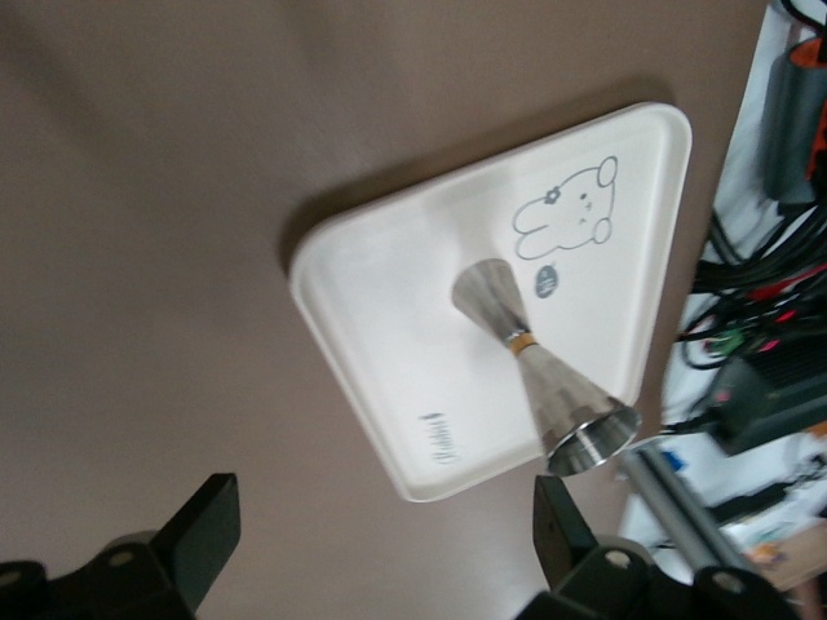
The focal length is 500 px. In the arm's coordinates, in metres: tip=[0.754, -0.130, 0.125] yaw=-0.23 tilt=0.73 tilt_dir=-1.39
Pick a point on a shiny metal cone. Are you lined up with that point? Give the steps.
Shiny metal cone: pixel (584, 425)
Where the gripper would land, going straight down: (310, 280)
Offset right in the picture ≈ 0.090 m
Offset up in the picture ≈ -0.021 m
Picture right, in the arm's axes = (cos(yaw), sin(yaw)) = (cos(-0.23), sin(-0.23)) = (0.974, -0.228)
Picture up, in the arm's axes = (-sin(yaw), cos(yaw)) = (0.228, 0.974)
Move = offset right × picture right + offset up × picture up = 0.090 × (0.974, -0.228) + (-0.021) × (0.228, 0.974) = (0.083, -0.041) m
Goal = tip + move = (0.754, -0.130) + (0.083, -0.041) = (0.837, -0.171) m
Length of the move = √(0.083² + (-0.041)²) = 0.093 m
Lined up (within 0.02 m)? 0.093 ≥ 0.02, so no
